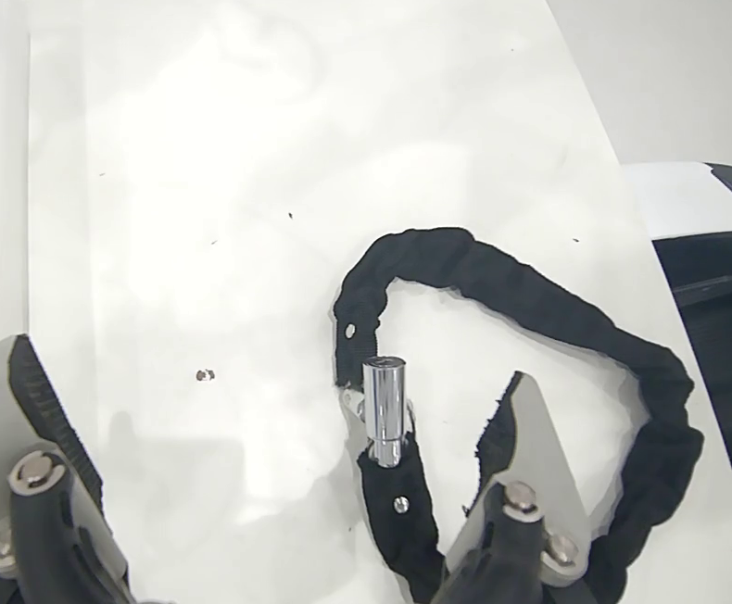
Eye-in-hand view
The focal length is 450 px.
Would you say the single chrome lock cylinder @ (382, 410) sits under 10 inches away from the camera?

Yes.

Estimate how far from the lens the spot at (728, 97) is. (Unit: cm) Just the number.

144.4

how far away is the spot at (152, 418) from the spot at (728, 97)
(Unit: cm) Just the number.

180.0

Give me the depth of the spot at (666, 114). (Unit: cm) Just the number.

134.2

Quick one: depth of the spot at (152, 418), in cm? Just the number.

19.9

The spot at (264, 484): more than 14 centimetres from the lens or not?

Yes.

